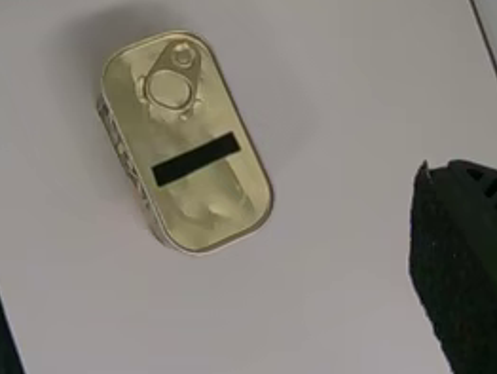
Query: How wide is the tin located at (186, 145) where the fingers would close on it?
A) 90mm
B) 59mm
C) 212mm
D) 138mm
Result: B
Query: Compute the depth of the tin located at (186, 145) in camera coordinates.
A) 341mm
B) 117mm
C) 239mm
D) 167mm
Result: A
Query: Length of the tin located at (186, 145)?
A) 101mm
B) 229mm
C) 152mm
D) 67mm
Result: A
